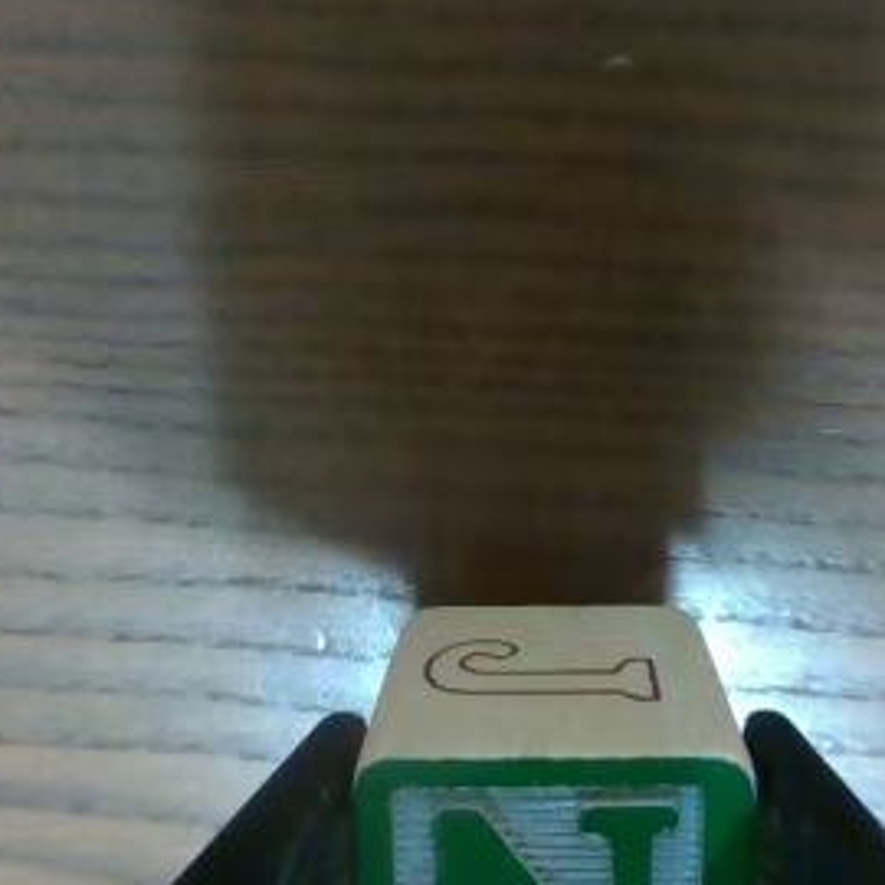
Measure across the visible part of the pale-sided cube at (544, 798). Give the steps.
Physical size ≈ 2.9 cm
Edges: (355, 798), (755, 798)
Size in pixels = 755 − 355 = 400 px
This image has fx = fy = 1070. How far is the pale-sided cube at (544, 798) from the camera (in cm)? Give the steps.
Distance = focal length × physical size / size in pixels = 1070 × 2.9 / 400 = 7.8 cm
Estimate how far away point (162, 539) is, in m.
0.11
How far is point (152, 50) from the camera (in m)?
0.10
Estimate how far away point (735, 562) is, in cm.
11.6
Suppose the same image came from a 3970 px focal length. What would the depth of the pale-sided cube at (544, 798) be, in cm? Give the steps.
Distance = focal length × physical size / size in pixels = 3970 × 2.9 / 400 = 28.8 cm
